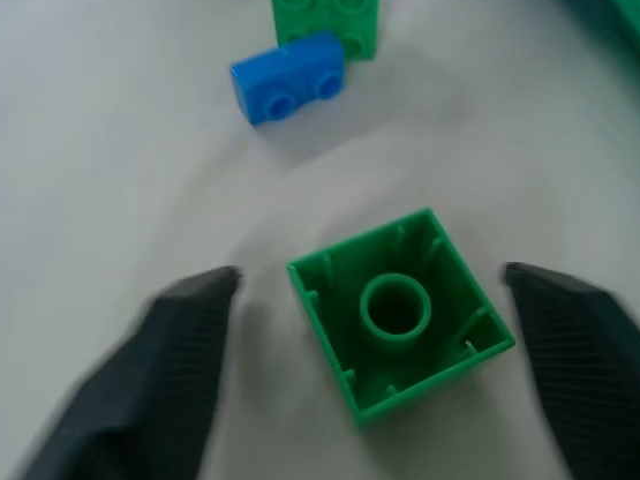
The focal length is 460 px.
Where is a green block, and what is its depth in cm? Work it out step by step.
Location: (377, 343)
Endpoints: (365, 233), (436, 385)
Size in the image = √((436 - 365)² + (385 - 233)²) = 168 px
Physical size ≈ 3.2 cm
Distance = focal length × physical size / size in the image = 460 × 3.2 / 168 = 8.8 cm
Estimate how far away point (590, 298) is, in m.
0.074
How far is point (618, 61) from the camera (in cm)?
15.1
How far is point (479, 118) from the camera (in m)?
0.140
